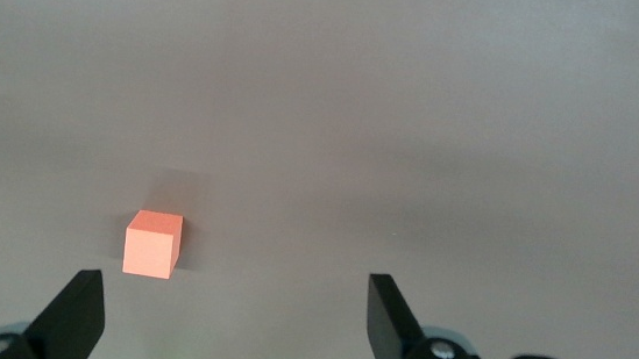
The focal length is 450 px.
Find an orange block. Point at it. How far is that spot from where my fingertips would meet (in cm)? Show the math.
Where the fingertips would meet: pixel (239, 281), depth ≈ 16.4 cm
Orange block: pixel (154, 232), depth ≈ 56.6 cm
Forward = object depth - fingertip depth = 56.6 - 16.4 = 40.2 cm
Right of the fingertips ≈ -13.4 cm
Down from the fingertips ≈ 8.5 cm
Distance = sqrt(forward^2 + right^2 + down^2) = sqrt(40.2^2 + (-13.4)^2 + 8.5^2) = 43.2 cm
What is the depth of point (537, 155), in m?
0.593
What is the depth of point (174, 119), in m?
0.590
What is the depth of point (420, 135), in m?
0.590
